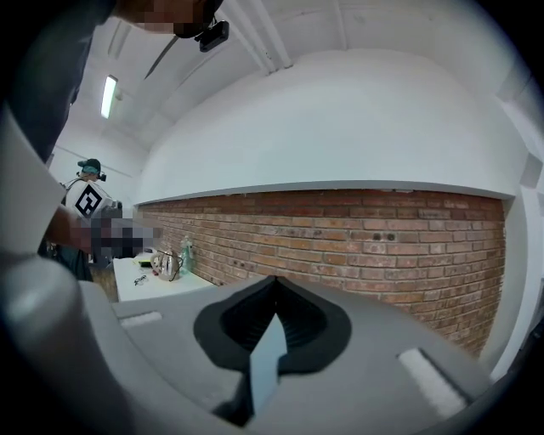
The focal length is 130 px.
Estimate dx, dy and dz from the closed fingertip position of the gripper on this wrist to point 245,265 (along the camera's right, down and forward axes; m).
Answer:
(-0.173, 0.254, 0.627)

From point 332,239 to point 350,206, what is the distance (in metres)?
0.18

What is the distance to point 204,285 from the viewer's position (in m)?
0.76

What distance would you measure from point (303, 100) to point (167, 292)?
1395 millimetres

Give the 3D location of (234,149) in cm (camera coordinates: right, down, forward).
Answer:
(-27.3, -43.0, 78.8)

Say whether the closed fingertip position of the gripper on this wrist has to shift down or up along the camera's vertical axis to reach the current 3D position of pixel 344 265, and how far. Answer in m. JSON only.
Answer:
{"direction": "down", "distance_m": 0.181}

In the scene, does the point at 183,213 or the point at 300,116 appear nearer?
the point at 300,116

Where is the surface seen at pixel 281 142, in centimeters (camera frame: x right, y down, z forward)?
(3.5, -38.6, 63.9)

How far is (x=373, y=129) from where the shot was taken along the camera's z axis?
452mm

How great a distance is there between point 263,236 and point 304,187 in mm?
349

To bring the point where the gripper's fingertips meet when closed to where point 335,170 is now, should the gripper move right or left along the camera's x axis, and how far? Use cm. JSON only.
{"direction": "right", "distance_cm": 25.8}

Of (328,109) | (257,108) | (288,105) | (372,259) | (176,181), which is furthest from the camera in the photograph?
(176,181)

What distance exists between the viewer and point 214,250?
0.86 meters

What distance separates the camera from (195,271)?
907 mm

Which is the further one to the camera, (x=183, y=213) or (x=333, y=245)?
(x=183, y=213)

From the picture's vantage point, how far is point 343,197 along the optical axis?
59.0 cm

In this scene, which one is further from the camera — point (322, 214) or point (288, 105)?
point (288, 105)

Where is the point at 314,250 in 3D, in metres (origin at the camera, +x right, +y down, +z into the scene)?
(0.192, 0.174, 0.598)

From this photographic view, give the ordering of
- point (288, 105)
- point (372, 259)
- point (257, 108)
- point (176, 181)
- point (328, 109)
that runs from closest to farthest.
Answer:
point (372, 259) < point (328, 109) < point (288, 105) < point (257, 108) < point (176, 181)

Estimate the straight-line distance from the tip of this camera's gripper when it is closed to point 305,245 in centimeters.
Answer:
54.8

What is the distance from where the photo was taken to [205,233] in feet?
3.06

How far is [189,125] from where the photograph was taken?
134.1 centimetres

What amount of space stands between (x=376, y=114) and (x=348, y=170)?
1.283 feet

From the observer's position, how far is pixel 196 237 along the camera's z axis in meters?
0.97

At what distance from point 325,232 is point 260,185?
396 mm

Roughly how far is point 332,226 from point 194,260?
41.73 inches

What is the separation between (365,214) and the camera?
0.53 m
